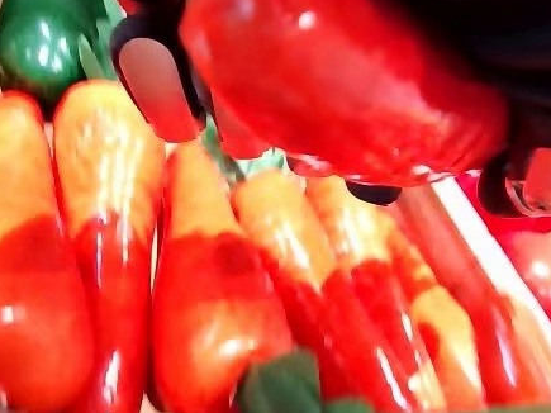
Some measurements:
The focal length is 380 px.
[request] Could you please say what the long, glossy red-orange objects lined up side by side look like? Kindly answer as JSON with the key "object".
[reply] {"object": "carrots"}
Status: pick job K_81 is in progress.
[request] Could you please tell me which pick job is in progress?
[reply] K_81
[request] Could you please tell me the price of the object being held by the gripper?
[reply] I'm sorry, but the photo doesn't show its price, so I can't tell.
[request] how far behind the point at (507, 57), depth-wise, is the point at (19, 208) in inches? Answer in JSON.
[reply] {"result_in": 2.2}
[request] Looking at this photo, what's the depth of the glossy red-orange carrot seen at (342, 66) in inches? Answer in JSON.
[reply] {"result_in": 1.9}
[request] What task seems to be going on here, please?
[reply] Picking up or placing produce
